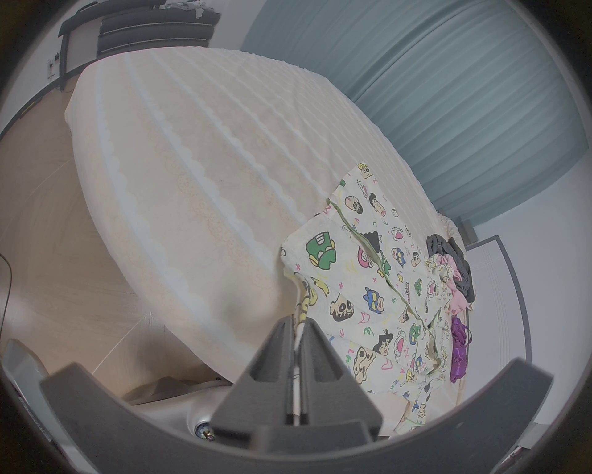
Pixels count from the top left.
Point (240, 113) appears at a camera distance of 22.7 cm.
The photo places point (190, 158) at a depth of 15.0 cm.
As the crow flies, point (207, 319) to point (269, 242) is 9.4 cm.
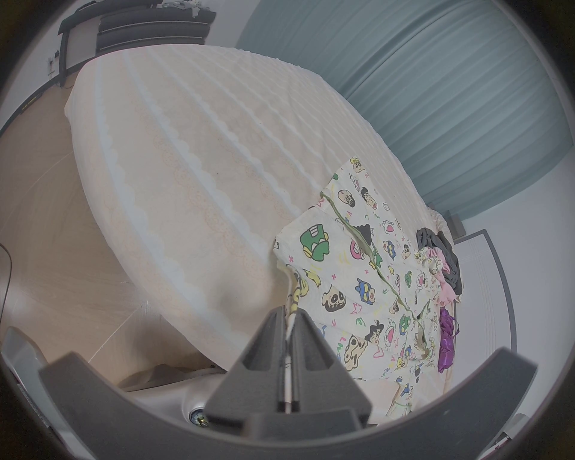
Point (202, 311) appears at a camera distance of 11.4 cm.
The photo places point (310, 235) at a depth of 19.1 cm.
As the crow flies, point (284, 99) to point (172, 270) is 45.3 cm.
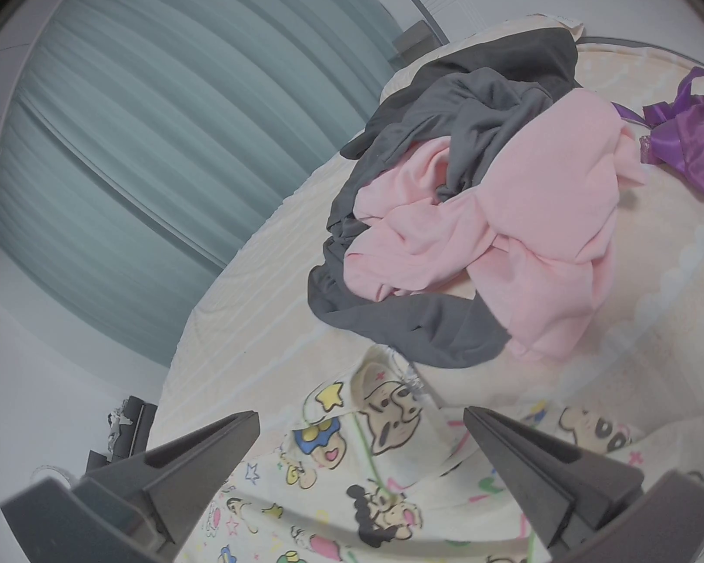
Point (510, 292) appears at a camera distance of 9.8 cm.
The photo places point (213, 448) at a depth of 5.4 cm.
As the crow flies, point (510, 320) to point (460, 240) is 5.5 cm.
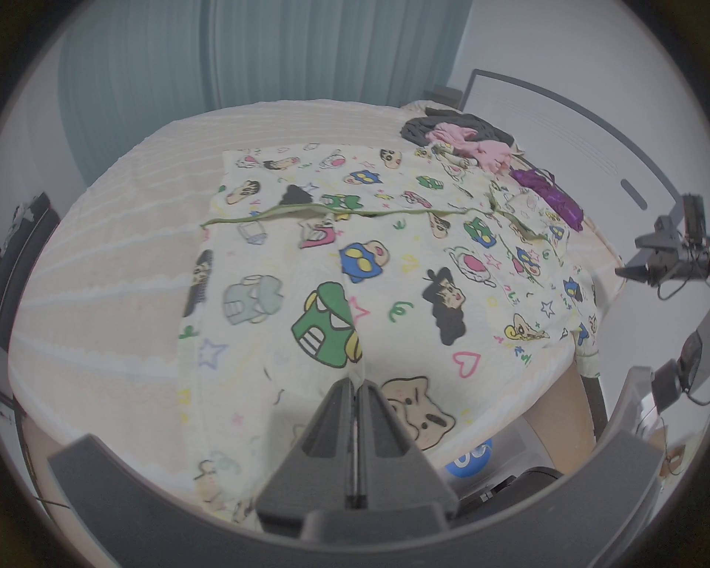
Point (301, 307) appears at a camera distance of 13.1 cm.
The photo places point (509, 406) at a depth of 11.2 cm.
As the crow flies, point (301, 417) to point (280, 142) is 46.0 cm.
